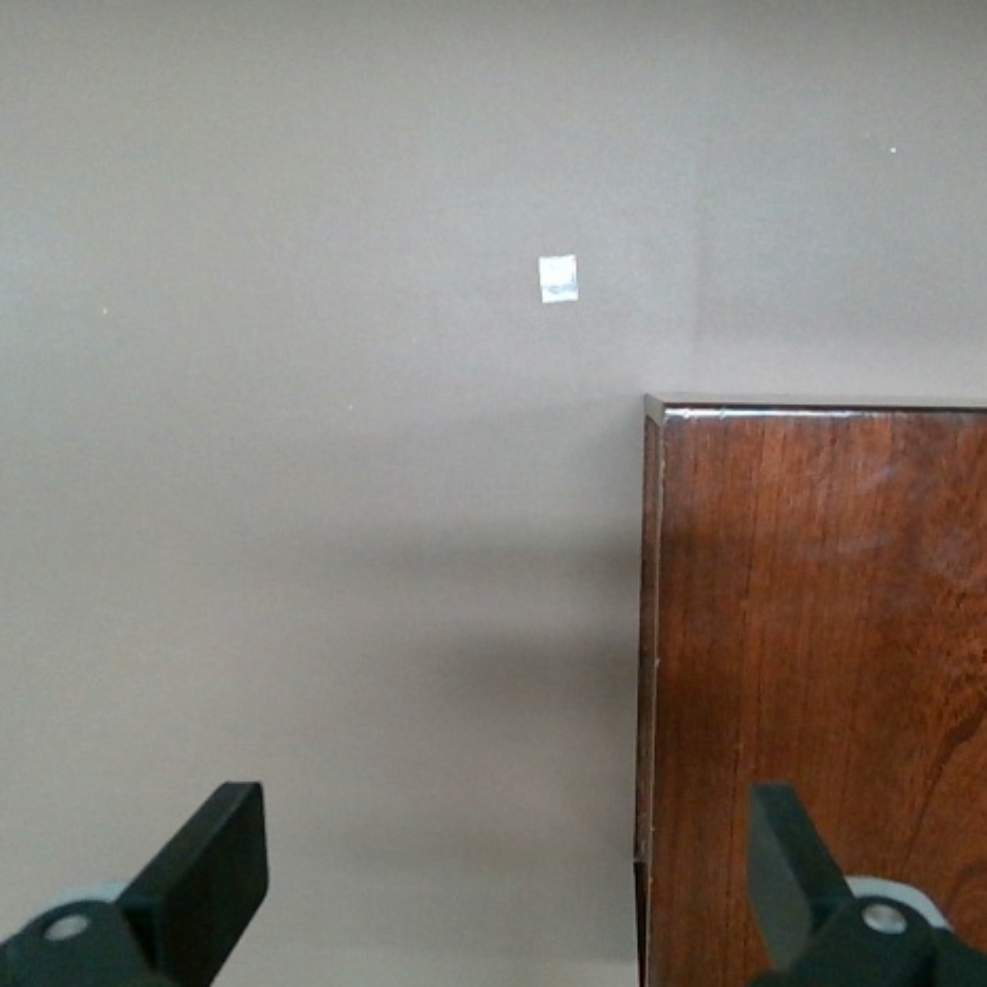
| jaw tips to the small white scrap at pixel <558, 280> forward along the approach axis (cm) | 40.3 |
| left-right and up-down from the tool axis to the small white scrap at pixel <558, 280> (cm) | 0.9 to the right and 17.1 up |
